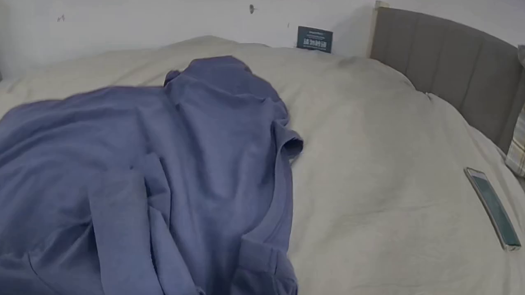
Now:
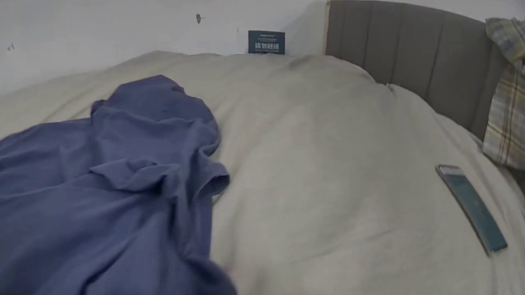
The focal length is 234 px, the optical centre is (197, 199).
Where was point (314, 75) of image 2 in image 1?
[361, 75]
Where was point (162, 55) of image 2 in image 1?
[214, 41]
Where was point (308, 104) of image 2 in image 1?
[358, 100]
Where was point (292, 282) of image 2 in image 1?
[356, 228]
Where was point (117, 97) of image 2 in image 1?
[192, 69]
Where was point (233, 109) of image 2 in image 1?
[295, 95]
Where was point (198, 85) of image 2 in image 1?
[258, 71]
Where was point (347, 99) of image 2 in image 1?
[391, 101]
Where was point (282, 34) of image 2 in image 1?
[329, 33]
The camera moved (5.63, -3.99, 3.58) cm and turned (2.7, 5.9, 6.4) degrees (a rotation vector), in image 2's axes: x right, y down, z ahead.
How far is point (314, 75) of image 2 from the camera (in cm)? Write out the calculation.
Same point in image 1: (361, 75)
Lens distortion: too large to triangulate
Estimated depth ≈ 50.6 cm
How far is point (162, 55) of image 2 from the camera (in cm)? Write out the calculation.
Same point in image 1: (214, 41)
Lens distortion: too large to triangulate
Estimated depth ≈ 84.0 cm
